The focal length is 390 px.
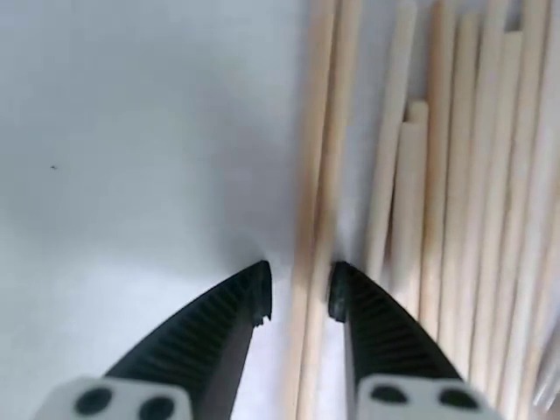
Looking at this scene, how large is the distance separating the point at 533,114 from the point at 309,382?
107 mm

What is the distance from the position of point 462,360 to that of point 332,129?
0.089 meters

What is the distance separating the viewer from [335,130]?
10.8cm

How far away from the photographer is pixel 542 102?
4.27 inches

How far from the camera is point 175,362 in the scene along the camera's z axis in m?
0.085

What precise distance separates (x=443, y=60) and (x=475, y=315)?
0.265 feet

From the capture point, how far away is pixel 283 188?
0.111 metres

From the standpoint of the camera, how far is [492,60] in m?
0.105

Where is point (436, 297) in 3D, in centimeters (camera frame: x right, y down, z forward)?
(4.7, 2.8, 12.6)

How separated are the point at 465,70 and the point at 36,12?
4.23 inches

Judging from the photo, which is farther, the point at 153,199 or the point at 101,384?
the point at 153,199

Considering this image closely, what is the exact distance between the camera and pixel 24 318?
0.382 ft

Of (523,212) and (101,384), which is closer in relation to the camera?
(101,384)

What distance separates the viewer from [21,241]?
0.358 ft

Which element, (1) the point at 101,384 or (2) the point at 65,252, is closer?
(1) the point at 101,384

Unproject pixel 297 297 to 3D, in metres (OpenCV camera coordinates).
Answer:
(0.003, 0.027, 0.123)

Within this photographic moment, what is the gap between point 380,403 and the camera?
2.81 inches

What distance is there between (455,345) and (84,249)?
0.119 metres

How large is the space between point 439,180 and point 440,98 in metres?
0.023

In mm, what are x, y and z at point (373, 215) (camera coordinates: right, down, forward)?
(25, 2, 116)

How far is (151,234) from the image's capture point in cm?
11.2
